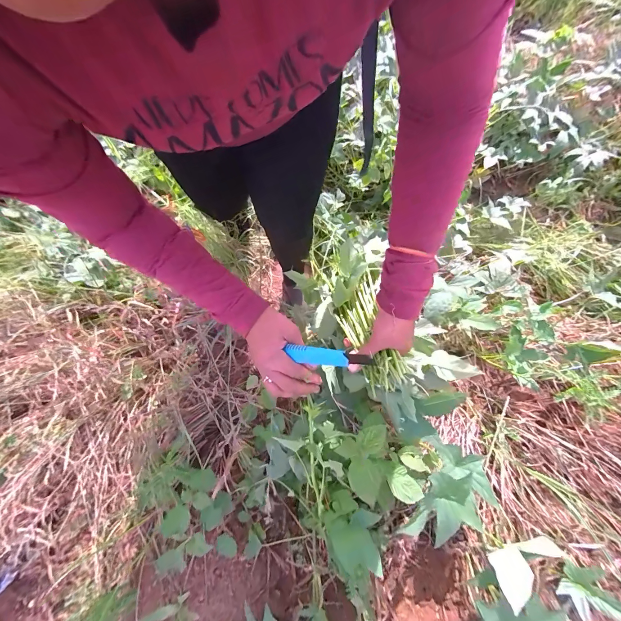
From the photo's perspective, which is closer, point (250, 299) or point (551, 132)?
point (250, 299)

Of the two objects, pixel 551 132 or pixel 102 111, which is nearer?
pixel 102 111

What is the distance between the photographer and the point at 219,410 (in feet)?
2.245

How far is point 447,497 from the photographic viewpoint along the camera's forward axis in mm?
481

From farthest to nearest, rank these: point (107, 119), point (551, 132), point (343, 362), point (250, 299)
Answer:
point (551, 132)
point (250, 299)
point (343, 362)
point (107, 119)

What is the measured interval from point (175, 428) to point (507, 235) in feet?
4.069

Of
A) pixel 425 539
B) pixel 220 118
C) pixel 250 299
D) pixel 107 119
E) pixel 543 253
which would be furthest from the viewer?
pixel 543 253

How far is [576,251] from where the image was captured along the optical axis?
1006 millimetres

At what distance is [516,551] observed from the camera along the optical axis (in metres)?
0.428

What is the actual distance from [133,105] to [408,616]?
83.3cm

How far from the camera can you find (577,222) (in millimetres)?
1087

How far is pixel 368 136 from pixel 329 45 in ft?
0.920

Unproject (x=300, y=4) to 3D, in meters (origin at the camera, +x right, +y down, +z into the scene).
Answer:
(-0.006, -0.198, 0.190)

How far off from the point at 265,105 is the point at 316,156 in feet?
1.148

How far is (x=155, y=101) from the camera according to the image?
0.744ft

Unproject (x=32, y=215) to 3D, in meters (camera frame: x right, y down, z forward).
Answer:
(-1.017, -0.348, 1.078)

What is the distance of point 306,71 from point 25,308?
109.4 cm

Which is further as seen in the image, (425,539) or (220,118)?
(425,539)

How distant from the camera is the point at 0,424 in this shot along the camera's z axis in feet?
2.252

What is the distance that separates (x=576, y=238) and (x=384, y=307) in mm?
1104

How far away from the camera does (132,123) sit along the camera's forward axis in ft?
0.809

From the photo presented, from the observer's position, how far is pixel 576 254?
0.998 metres

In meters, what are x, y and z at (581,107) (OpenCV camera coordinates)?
(1.034, -0.774, 1.126)
